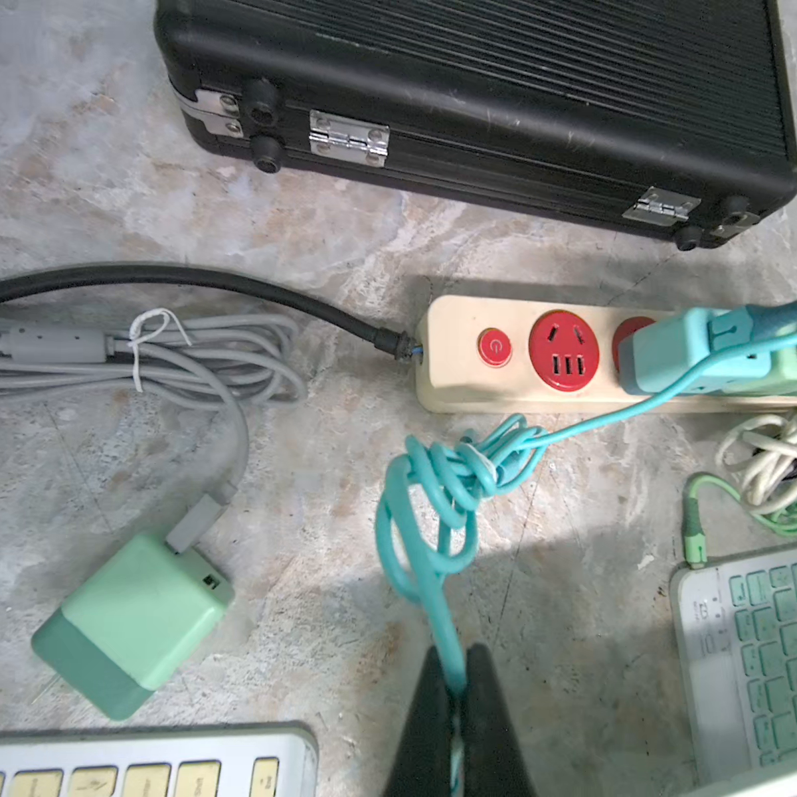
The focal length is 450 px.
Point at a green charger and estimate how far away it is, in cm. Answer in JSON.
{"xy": [131, 623], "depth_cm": 15.0}
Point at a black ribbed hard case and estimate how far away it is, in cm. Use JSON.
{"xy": [592, 111], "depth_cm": 19.7}
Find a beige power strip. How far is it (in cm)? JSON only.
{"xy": [476, 372], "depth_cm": 20.0}
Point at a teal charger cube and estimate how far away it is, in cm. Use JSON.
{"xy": [667, 347], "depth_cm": 18.2}
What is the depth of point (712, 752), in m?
0.224
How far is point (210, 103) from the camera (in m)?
0.174
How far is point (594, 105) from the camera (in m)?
0.198
